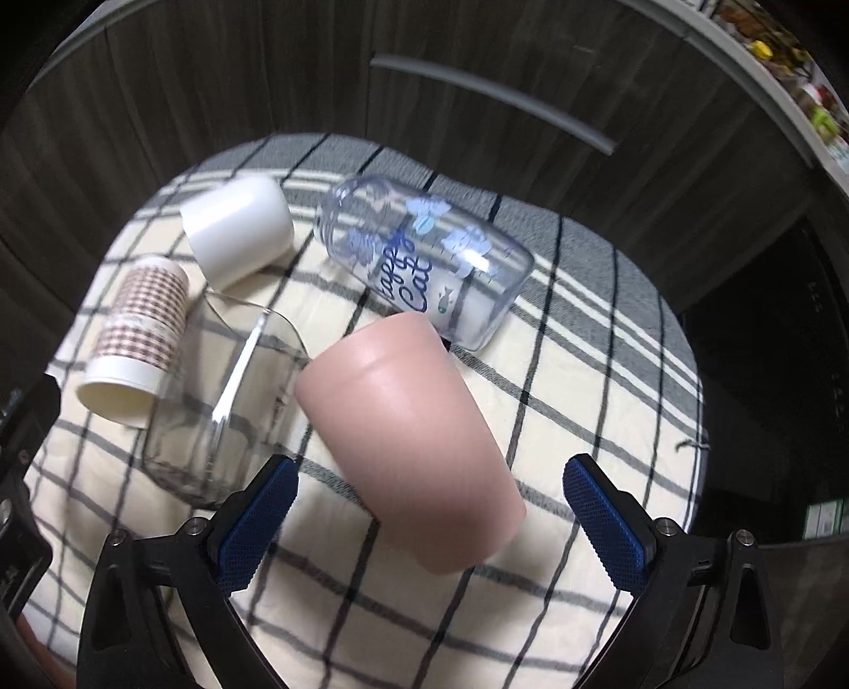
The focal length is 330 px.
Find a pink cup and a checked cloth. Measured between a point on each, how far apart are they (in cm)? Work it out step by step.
Pink cup: pixel (387, 400), depth ~ 12.0 cm
Checked cloth: pixel (588, 364), depth ~ 21.9 cm
Offset in the image plane ~ 13.2 cm
Depth offset = 21.9 - 12.0 = 9.9 cm
Distance = sqrt(offset in the image plane**2 + depth offset**2) = sqrt(13.2**2 + 9.9**2) = 16.5 cm
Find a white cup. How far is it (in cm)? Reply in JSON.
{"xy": [237, 226], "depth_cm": 15.4}
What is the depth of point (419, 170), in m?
0.264
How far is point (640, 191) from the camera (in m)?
0.537
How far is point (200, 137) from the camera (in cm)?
57.3
